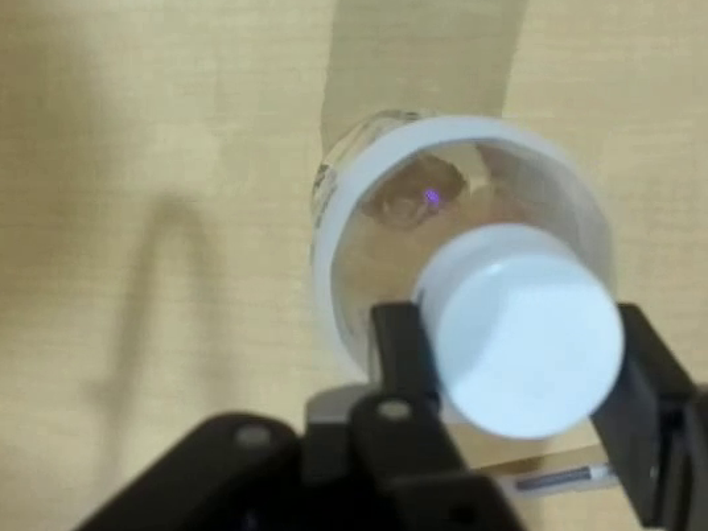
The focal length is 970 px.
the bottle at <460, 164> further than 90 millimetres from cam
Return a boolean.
True

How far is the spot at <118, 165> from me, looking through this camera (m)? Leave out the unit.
0.372

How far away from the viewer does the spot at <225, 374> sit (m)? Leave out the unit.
0.390

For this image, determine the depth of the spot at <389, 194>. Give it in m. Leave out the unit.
0.202

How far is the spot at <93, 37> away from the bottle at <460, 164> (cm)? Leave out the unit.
20.9

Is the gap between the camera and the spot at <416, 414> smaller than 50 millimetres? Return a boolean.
False

